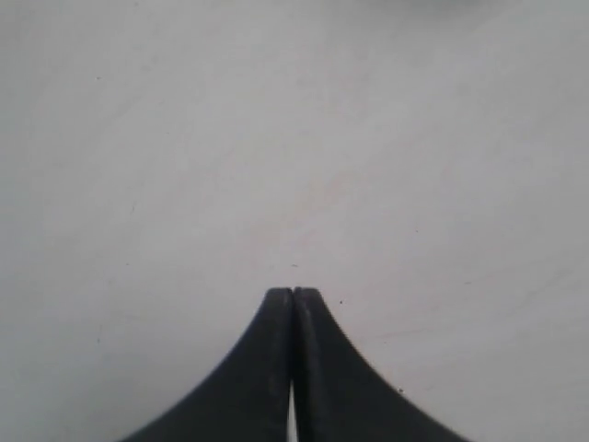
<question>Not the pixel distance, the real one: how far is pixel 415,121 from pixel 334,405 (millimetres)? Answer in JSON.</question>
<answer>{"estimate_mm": 182}</answer>
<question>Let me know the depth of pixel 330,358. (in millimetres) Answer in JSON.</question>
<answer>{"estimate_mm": 82}</answer>
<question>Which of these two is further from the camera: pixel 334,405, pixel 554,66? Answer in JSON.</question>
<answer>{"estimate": "pixel 554,66"}</answer>
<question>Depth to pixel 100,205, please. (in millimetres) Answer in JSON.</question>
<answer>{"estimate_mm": 374}</answer>
